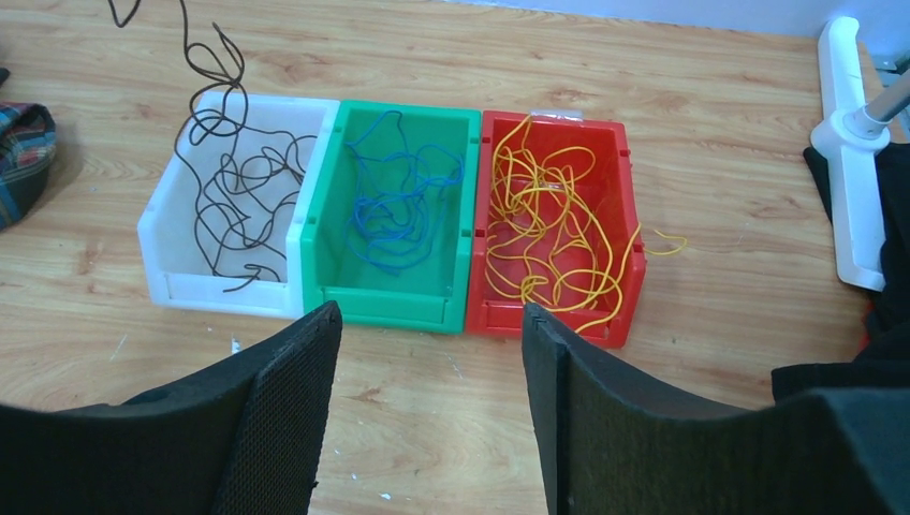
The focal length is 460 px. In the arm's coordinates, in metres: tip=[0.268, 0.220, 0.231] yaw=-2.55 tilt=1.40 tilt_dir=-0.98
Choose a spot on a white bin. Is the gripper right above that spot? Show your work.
White bin: at (185, 287)
Where the gripper would land: (443, 435)
Offset right in the image ≈ -0.196 m
Offset up in the image ≈ 0.098 m
Image right, in the arm's axes = (cos(yaw), sin(yaw)) = (cos(-2.55), sin(-2.55)) = (-0.830, -0.558)
Image up, in the arm's axes = (-sin(yaw), cos(yaw)) = (0.558, -0.830)
Move = offset right × image right + offset up × image up = -0.196 × (-0.830, -0.558) + 0.098 × (0.558, -0.830) = (0.217, 0.028) m
Target = tip + move = (0.268, 0.220) + (0.217, 0.028) = (0.485, 0.248) m
Distance to move = √(0.217² + 0.028²) = 0.219 m
Lined up (within 0.02 m)? 0.219 ≥ 0.02, so no
